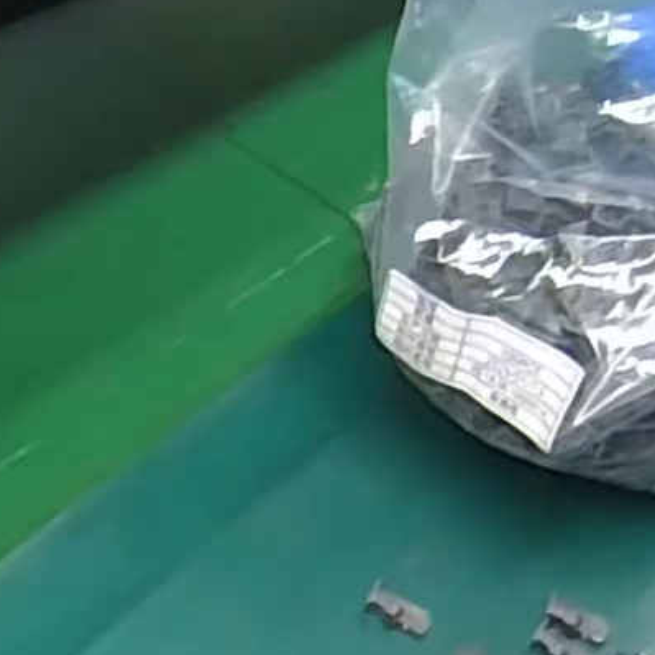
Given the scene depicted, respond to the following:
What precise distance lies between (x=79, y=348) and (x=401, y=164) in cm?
16.3

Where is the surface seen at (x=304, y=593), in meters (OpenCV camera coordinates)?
(-0.007, 0.089, 0.397)

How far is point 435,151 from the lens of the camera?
396mm

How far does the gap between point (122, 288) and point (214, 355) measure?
65 mm

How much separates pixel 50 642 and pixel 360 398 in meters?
0.137

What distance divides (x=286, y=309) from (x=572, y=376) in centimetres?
17.1

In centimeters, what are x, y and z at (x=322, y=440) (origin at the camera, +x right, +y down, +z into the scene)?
(-0.1, 4.2, 43.6)

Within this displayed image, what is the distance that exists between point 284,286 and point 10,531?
0.486ft

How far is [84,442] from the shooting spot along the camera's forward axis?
1.471ft

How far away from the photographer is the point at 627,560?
41.3 centimetres

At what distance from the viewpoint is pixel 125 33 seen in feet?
2.215

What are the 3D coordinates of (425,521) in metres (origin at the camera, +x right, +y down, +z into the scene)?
(0.036, 0.069, 0.416)

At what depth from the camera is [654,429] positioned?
0.366m

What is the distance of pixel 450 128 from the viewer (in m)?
0.395

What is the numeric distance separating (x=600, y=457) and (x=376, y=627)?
0.305 feet

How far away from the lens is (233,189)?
21.58 inches

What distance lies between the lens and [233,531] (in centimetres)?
41.5

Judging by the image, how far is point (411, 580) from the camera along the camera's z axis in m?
0.401
